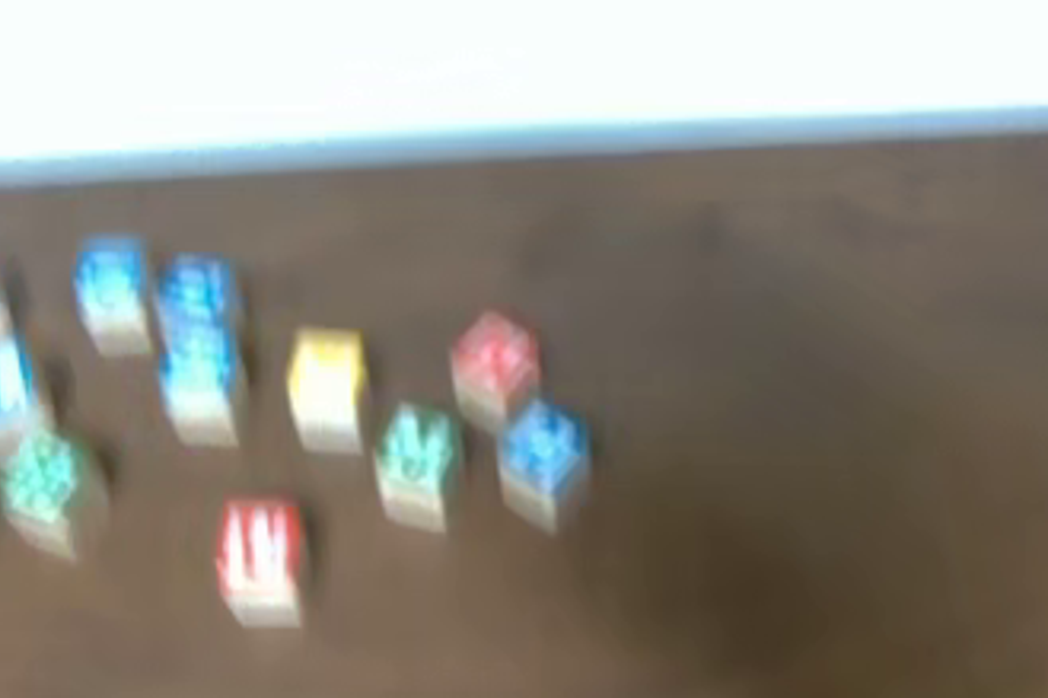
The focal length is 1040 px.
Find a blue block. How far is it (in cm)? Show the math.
Location: (546, 447)
Endpoints: (512, 427), (577, 467)
Size in pixels = sqrt((577 - 512)**2 + (467 - 427)**2) = 76 px
True size ~ 3.4 cm
Depth = focal length * true size / size in pixels = 1040 * 3.4 / 76 = 46.5 cm
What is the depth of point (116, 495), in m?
0.475
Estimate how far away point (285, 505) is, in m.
0.468
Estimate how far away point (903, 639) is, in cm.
42.4
